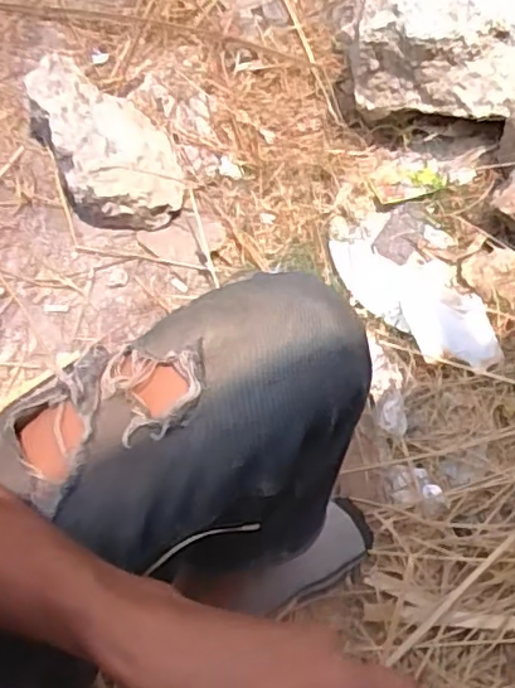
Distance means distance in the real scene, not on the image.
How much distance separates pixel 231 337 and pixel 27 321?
71.6 centimetres

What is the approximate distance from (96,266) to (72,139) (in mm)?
182

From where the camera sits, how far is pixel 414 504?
81.7 centimetres

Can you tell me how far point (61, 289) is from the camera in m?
1.06

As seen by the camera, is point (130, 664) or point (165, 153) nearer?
point (130, 664)

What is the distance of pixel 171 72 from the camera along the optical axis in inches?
47.46

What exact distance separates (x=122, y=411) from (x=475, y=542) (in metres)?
0.52

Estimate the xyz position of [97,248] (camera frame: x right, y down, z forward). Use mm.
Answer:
(-229, -141, 1090)

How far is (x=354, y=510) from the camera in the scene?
81.6cm

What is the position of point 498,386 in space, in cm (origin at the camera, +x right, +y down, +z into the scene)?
(31.2, 5.5, 86.9)

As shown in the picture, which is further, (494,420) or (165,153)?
(165,153)

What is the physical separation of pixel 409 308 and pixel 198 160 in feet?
1.40

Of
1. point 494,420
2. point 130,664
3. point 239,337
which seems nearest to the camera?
point 130,664

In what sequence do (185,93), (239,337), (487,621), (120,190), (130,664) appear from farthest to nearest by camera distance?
(185,93)
(120,190)
(487,621)
(239,337)
(130,664)

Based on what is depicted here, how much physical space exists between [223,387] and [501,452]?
572mm

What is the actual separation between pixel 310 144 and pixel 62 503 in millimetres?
849

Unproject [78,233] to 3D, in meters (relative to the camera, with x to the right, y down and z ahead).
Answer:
(-0.259, -0.165, 1.105)

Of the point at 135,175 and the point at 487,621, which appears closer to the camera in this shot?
the point at 487,621

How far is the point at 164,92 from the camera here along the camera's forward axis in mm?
1181

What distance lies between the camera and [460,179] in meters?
1.04

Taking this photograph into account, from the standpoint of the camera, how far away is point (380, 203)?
1.05 metres

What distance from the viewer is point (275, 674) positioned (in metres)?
0.33

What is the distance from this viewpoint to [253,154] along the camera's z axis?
1.13 m
